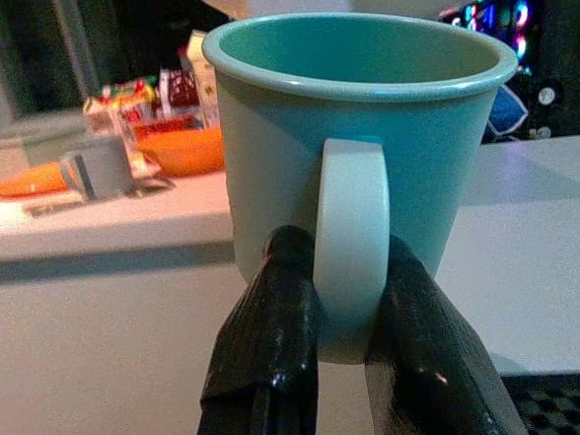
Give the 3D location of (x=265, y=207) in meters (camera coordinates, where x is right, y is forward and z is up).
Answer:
(-0.006, 0.109, 0.003)

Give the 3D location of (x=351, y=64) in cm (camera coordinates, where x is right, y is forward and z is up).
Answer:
(2.3, 15.0, 5.8)

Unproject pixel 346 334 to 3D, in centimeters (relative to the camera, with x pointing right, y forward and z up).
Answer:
(1.0, 7.3, -2.1)

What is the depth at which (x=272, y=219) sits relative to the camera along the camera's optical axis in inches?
4.29

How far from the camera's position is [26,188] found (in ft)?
2.09

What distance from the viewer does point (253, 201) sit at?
11.3 centimetres

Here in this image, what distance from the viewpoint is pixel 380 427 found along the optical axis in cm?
6.9

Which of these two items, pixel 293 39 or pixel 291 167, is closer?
pixel 291 167

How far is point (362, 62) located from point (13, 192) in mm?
658

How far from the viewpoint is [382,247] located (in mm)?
68

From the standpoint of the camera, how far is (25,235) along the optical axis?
0.48 metres

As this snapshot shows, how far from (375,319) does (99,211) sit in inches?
20.11

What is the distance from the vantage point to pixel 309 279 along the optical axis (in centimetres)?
7.2

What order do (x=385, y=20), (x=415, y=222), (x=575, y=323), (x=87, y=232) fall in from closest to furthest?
(x=415, y=222), (x=385, y=20), (x=575, y=323), (x=87, y=232)

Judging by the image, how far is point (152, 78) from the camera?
844mm

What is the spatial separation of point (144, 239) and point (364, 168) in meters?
0.44

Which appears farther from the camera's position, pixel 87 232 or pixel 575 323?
pixel 87 232

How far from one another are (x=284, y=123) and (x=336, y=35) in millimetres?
76

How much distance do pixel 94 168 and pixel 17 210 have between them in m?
0.12

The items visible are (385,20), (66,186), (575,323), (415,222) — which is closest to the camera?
(415,222)

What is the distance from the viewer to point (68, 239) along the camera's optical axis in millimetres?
480

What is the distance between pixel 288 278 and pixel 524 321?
1.002 ft

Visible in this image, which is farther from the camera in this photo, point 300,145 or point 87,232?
point 87,232
